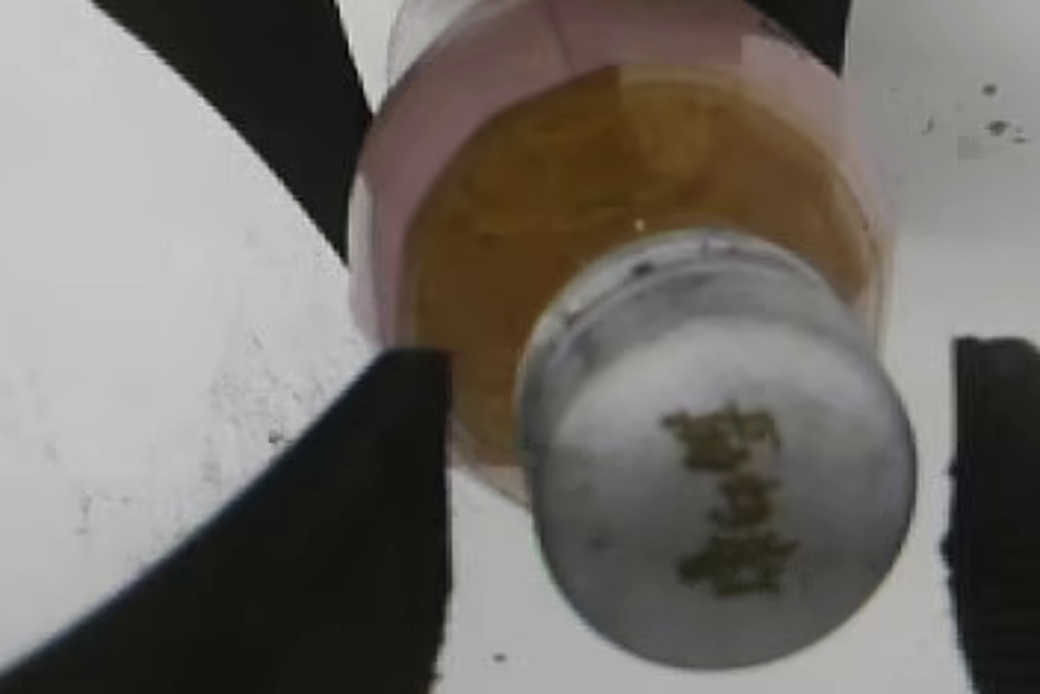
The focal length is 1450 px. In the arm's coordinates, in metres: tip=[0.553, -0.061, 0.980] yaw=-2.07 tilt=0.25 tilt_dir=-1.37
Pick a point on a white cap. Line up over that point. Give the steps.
White cap: pixel (719, 453)
Where the gripper would land: (711, 455)
Gap right in the picture ≈ -0.002 m
Gap up in the picture ≈ 0.006 m
Picture right, in the arm's axes = (cos(yaw), sin(yaw)) = (cos(-2.07), sin(-2.07)) = (-0.479, -0.878)
Picture up, in the arm's axes = (-sin(yaw), cos(yaw)) = (0.878, -0.479)
Move = gap right * picture right + gap up * picture up = -0.002 * (-0.479, -0.878) + 0.006 * (0.878, -0.479) = (0.006, -0.001) m
Goal = tip + move = (0.553, -0.061) + (0.006, -0.001) = (0.559, -0.062) m
Distance to move = sqrt(0.006^2 + (-0.001)^2) = 0.006 m
Lined up to begin with (within 0.02 m)? 0.006 < 0.02, so yes
